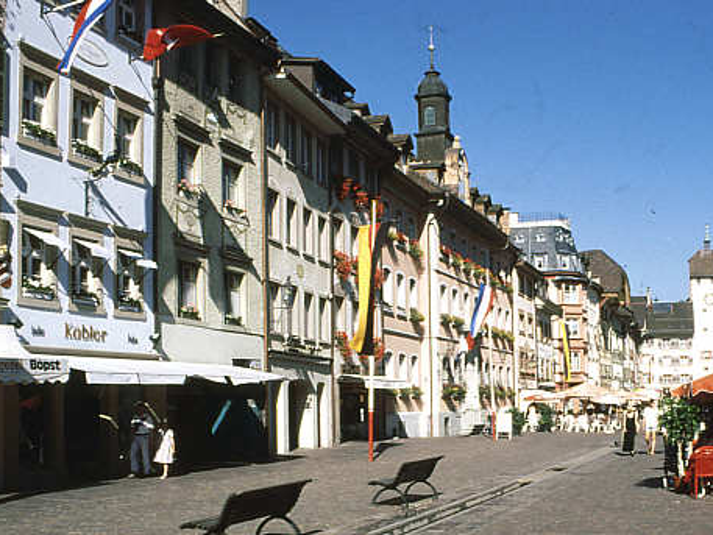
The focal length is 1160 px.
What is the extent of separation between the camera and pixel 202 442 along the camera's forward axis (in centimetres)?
3068

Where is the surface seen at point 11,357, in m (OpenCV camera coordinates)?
(-5.85, 1.53, 19.78)

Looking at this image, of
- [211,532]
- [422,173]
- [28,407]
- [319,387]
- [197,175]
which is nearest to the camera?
[211,532]

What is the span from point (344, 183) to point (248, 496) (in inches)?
1224

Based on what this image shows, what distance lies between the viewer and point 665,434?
21.6m

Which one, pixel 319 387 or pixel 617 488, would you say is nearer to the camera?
pixel 617 488

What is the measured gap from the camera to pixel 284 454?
3469 centimetres

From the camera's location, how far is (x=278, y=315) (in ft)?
118

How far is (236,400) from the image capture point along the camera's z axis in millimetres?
31946

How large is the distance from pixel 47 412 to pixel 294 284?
14288 mm

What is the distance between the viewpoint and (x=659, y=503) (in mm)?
18708

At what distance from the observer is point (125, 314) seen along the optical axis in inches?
1042

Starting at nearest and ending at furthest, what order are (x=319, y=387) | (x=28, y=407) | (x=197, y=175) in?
1. (x=28, y=407)
2. (x=197, y=175)
3. (x=319, y=387)

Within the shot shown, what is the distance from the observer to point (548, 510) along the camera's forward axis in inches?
689

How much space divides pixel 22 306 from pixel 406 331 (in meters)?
29.0

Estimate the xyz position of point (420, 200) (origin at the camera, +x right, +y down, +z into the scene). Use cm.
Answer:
(291, -305, 5268)

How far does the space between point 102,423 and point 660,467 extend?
543 inches

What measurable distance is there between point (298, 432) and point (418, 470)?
21523 mm

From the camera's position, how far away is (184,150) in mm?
30088

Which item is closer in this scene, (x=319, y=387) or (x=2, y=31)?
(x=2, y=31)

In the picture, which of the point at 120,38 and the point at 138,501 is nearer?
the point at 138,501

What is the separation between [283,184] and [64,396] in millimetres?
13705

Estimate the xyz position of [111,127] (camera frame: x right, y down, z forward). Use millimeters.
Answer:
(-5545, -3179, 26370)
